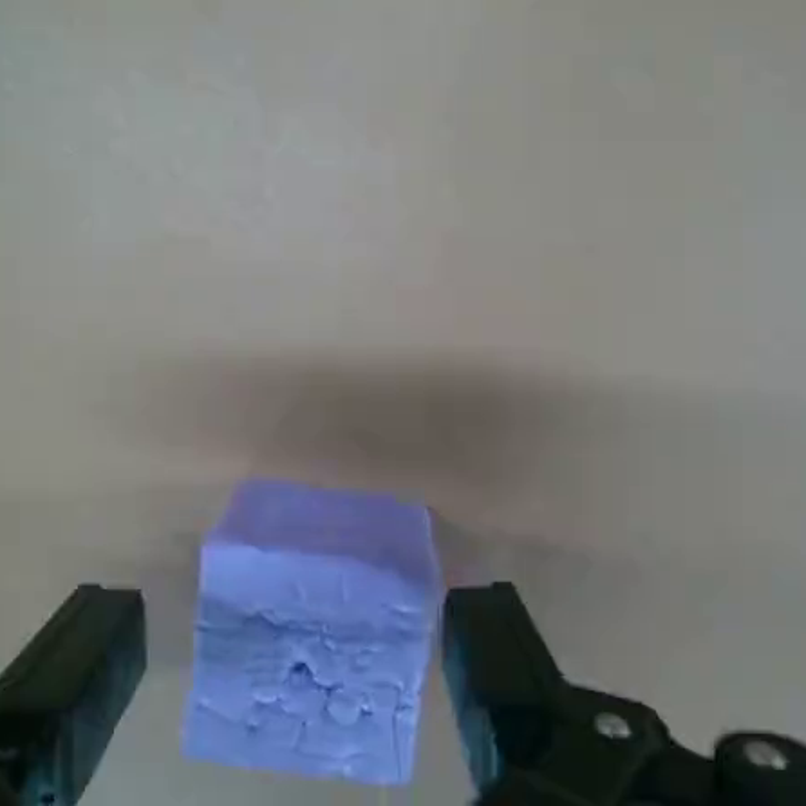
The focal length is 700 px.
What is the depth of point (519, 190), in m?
0.21
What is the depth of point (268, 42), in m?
0.21
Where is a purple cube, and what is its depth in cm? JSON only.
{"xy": [311, 662], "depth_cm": 17.0}
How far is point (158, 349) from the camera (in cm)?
22.0
